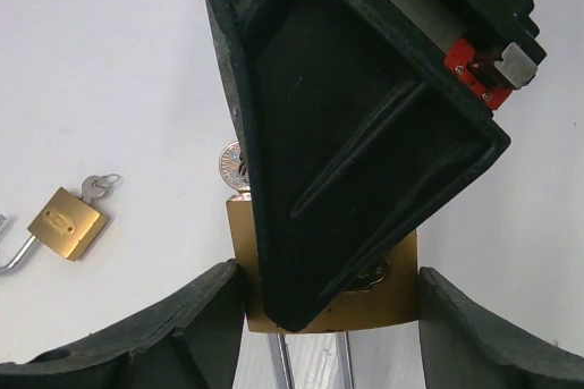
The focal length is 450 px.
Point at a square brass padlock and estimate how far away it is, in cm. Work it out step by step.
Pixel: (69, 225)
Opposite edges: (51, 248), (84, 202)
Span in the image = sqrt((84 - 51)^2 + (248 - 202)^2) = 57 px
Actual span: about 3.9 cm
Depth = focal length * actual span / span in the image = 450 * 3.9 / 57 = 30.8 cm
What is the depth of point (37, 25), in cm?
39.9
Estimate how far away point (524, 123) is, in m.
0.315
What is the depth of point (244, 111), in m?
0.096
